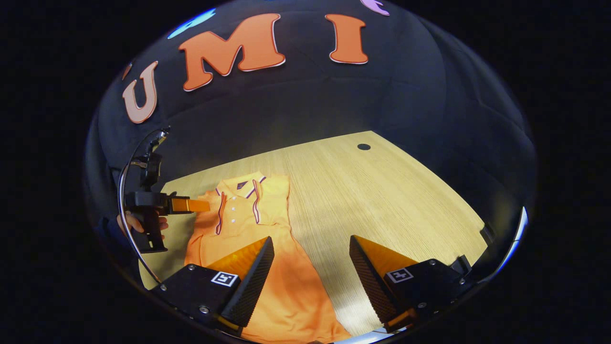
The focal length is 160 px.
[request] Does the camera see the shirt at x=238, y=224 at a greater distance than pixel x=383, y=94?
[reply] no
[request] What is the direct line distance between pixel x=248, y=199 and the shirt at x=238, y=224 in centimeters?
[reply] 9.5
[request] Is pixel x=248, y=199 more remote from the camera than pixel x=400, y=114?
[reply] no
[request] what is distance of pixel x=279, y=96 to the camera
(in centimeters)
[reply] 45.4
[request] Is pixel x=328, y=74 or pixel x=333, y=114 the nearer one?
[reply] pixel x=328, y=74
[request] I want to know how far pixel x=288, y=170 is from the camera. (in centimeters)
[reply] 49.2
